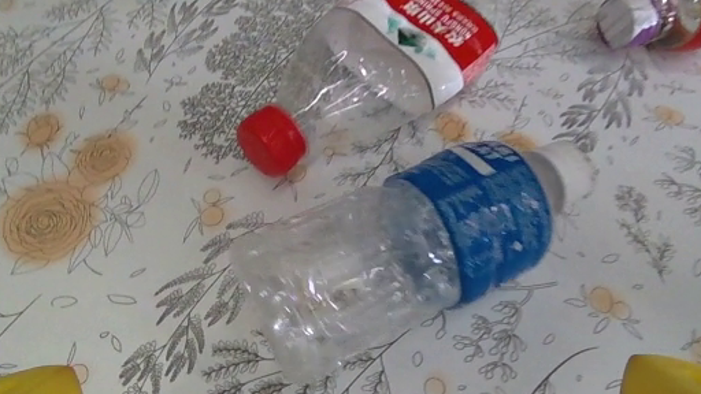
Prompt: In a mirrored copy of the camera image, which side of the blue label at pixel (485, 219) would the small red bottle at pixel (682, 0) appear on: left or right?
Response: Left.

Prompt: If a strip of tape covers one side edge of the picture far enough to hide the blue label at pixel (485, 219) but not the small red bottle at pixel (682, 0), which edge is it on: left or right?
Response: Left.

